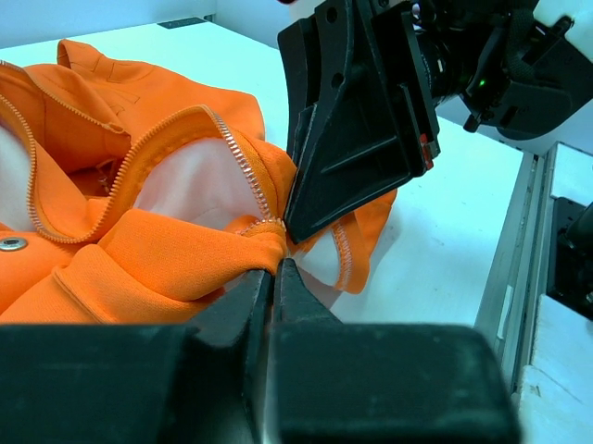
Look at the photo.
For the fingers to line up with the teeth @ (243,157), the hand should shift 1.5cm left.
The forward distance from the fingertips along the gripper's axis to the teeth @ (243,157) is 4.1cm.
